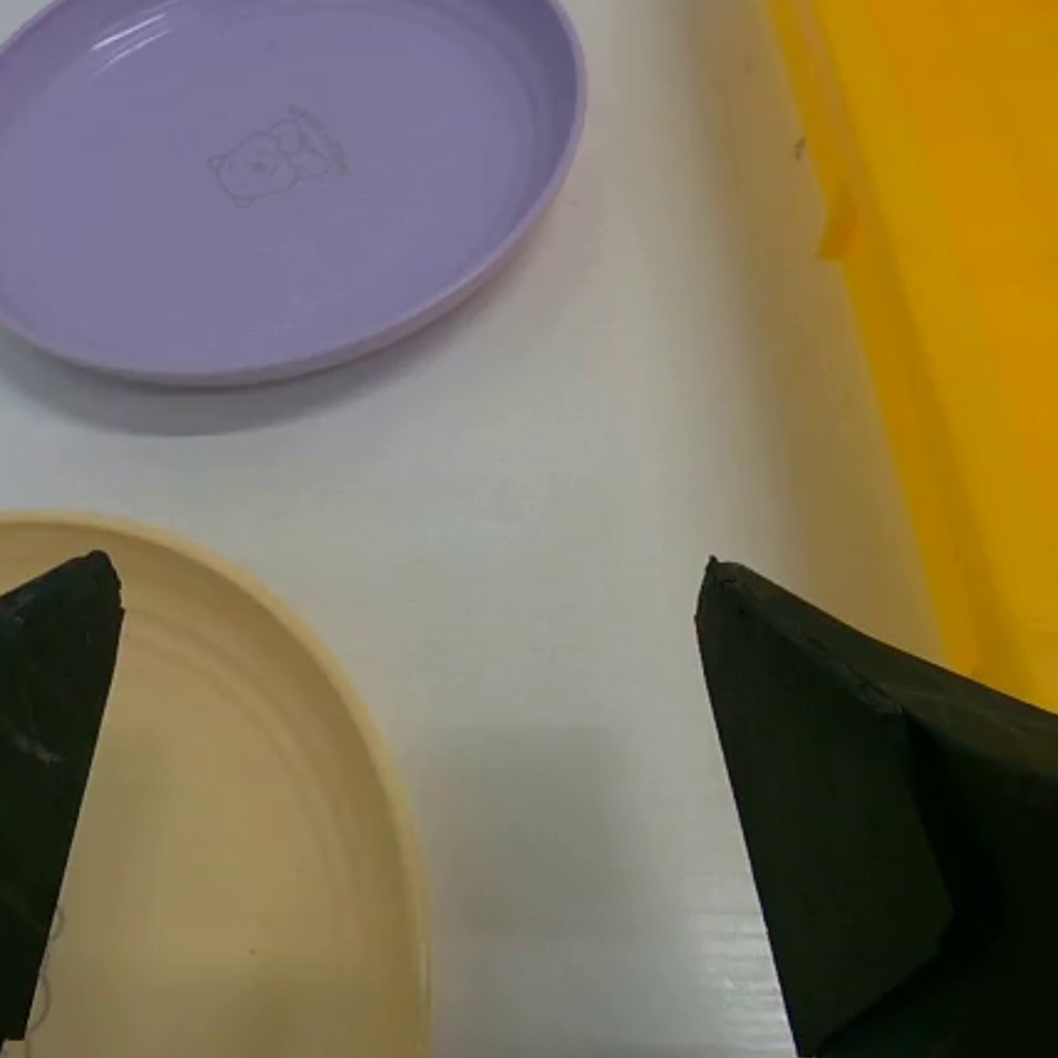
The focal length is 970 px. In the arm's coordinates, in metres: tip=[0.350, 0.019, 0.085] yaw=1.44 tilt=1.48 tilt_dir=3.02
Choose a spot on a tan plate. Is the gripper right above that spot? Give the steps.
Tan plate: at (244, 880)
Where the gripper would land: (465, 757)
Gap right in the picture ≈ -0.048 m
Gap up in the picture ≈ -0.024 m
Picture right, in the arm's axes = (cos(yaw), sin(yaw)) = (cos(1.44), sin(1.44)) = (0.130, 0.991)
Picture up, in the arm's axes = (-sin(yaw), cos(yaw)) = (-0.991, 0.130)
Move = gap right * picture right + gap up * picture up = -0.048 * (0.130, 0.991) + (-0.024) * (-0.991, 0.130) = (0.018, -0.051) m
Target = tip + move = (0.350, 0.019) + (0.018, -0.051) = (0.368, -0.032) m
Distance to move = sqrt(0.018^2 + (-0.051)^2) = 0.054 m
Lined up (within 0.02 m)? 0.054 >= 0.02, so no
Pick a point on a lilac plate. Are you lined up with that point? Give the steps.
Lilac plate: at (278, 137)
Where the gripper would land: (465, 757)
Gap right in the picture ≈ -0.060 m
Gap up in the picture ≈ 0.212 m
Picture right, in the arm's axes = (cos(yaw), sin(yaw)) = (cos(1.44), sin(1.44)) = (0.130, 0.991)
Picture up, in the arm's axes = (-sin(yaw), cos(yaw)) = (-0.991, 0.130)
Move = gap right * picture right + gap up * picture up = -0.060 * (0.130, 0.991) + 0.212 * (-0.991, 0.130) = (-0.218, -0.032) m
Target = tip + move = (0.350, 0.019) + (-0.218, -0.032) = (0.132, -0.013) m
Distance to move = sqrt((-0.218)^2 + (-0.032)^2) = 0.220 m
Lined up (within 0.02 m)? 0.220 >= 0.02, so no
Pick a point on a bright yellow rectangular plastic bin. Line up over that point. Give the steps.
Bright yellow rectangular plastic bin: at (1009, 43)
Where the gripper would land: (465, 757)
Gap right in the picture ≈ 0.182 m
Gap up in the picture ≈ 0.220 m
Picture right, in the arm's axes = (cos(yaw), sin(yaw)) = (cos(1.44), sin(1.44)) = (0.130, 0.991)
Picture up, in the arm's axes = (-sin(yaw), cos(yaw)) = (-0.991, 0.130)
Move = gap right * picture right + gap up * picture up = 0.182 * (0.130, 0.991) + 0.220 * (-0.991, 0.130) = (-0.194, 0.209) m
Target = tip + move = (0.350, 0.019) + (-0.194, 0.209) = (0.156, 0.228) m
Distance to move = sqrt((-0.194)^2 + 0.209^2) = 0.285 m
Lined up already (within 0.02 m)? 0.285 >= 0.02, so no
